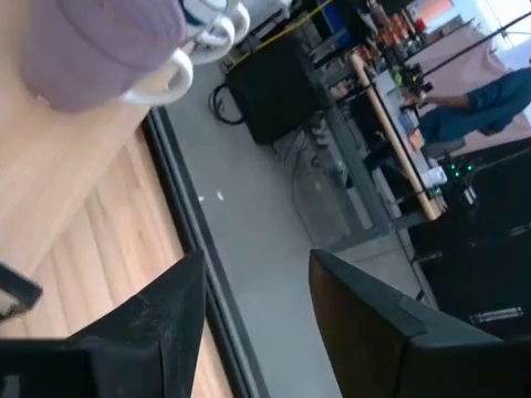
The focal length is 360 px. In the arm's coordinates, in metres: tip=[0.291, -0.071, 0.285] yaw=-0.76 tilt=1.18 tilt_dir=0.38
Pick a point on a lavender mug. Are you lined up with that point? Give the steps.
Lavender mug: at (101, 42)
Spot straight below the gripper: (44, 353)
Error right in the image ≈ -0.050 m (measured in the arm's xy plane; from this camera angle, the point appears right of the landing spot)
Error up in the image ≈ 0.150 m
Image right, in the arm's axes = (cos(yaw), sin(yaw)) = (cos(-0.76), sin(-0.76)) = (0.725, -0.689)
Image up, in the arm's axes = (-sin(yaw), cos(yaw)) = (0.689, 0.725)
Move = error right · image right + error up · image up = -0.050 · (0.725, -0.689) + 0.150 · (0.689, 0.725) = (0.067, 0.143) m
Target = tip + move = (0.291, -0.071) + (0.067, 0.143) = (0.358, 0.072) m
Length of the move = √(0.067² + 0.143²) = 0.158 m
Lined up (within 0.02 m)? 0.158 ≥ 0.02, so no
